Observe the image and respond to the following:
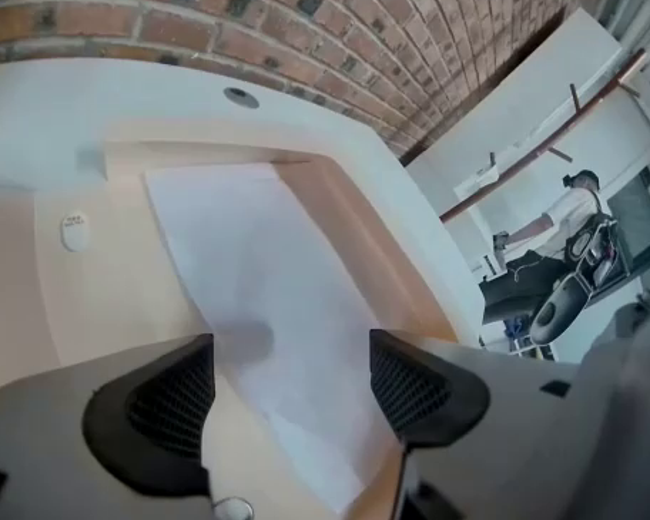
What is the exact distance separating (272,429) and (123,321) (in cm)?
11.0

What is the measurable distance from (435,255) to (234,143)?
404 millimetres

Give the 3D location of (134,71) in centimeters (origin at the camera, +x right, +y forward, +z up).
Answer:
(-23.5, 14.2, 23.2)

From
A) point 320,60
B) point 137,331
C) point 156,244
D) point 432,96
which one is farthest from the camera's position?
point 432,96

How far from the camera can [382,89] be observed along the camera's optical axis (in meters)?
0.50

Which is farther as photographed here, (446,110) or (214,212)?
(446,110)

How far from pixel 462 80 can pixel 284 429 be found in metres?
1.11

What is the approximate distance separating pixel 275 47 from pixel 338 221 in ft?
1.14

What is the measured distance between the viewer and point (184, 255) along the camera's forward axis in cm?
12.6

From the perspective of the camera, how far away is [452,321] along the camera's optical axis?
0.19 metres

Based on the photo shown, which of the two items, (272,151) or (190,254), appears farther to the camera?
(272,151)

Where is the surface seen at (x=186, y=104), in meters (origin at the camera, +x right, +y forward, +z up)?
(-0.160, 0.178, 0.179)

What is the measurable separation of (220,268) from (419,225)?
15.66 inches

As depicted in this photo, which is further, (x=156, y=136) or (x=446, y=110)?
(x=446, y=110)

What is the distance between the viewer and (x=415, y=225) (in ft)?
1.35

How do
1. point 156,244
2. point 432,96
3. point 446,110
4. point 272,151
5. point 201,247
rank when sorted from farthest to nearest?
point 446,110, point 432,96, point 272,151, point 201,247, point 156,244

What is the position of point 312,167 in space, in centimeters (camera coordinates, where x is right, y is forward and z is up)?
(-1.1, 20.3, 9.3)

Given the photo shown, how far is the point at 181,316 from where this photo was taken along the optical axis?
0.365 feet

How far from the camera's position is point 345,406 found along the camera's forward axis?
0.15 metres

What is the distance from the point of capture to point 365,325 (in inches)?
8.02

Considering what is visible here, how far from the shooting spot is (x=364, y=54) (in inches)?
14.11

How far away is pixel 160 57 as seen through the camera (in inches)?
6.79

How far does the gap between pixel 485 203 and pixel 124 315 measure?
1.84 meters
